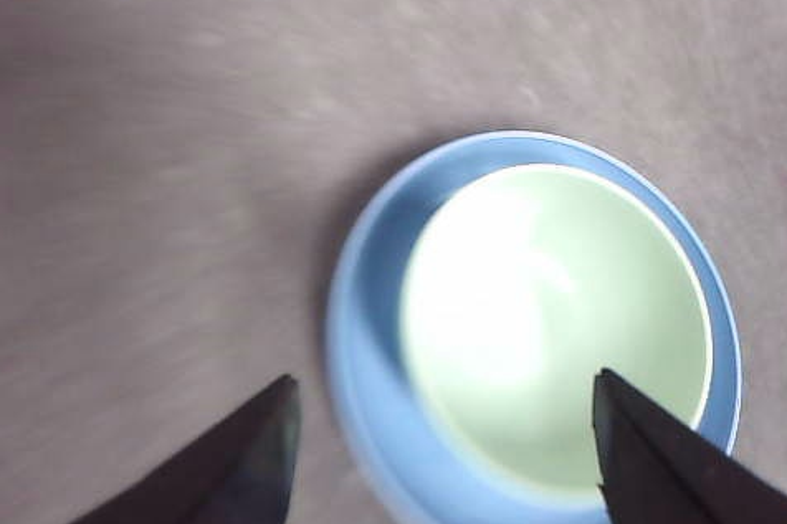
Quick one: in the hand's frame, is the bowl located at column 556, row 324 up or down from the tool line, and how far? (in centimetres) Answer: 10.6 centimetres down.
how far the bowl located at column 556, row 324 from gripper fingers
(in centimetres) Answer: ~24.7 centimetres.
